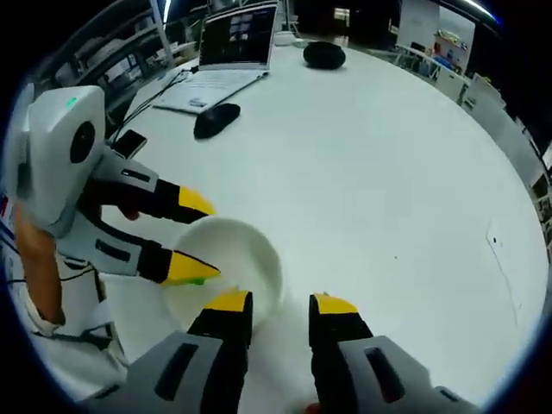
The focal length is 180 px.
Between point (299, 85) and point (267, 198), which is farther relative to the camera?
point (299, 85)

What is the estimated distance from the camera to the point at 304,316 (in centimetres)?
15.1

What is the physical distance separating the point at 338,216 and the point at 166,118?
472 mm

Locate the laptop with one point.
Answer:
[226,47]

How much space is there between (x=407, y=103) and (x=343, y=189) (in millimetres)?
380

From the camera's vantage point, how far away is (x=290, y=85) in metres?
0.374

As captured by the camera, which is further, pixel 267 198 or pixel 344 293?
pixel 267 198

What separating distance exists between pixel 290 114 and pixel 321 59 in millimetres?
316

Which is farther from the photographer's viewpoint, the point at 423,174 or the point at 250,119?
the point at 250,119

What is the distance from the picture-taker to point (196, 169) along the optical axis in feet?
0.837

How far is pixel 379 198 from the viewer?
20.6 centimetres

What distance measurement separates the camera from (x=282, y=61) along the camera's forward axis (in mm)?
501

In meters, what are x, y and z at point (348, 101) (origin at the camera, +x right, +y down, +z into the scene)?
(0.146, -0.230, 0.324)

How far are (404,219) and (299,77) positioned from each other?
0.441 meters

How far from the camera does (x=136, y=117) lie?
1.419 ft

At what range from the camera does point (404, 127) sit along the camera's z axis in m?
0.278

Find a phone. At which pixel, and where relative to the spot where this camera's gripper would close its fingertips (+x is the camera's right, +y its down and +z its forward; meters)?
(129, 142), offset (-0.394, -0.222, 0.195)

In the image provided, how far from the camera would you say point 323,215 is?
202mm

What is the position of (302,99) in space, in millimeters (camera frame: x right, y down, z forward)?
(46, -228, 333)
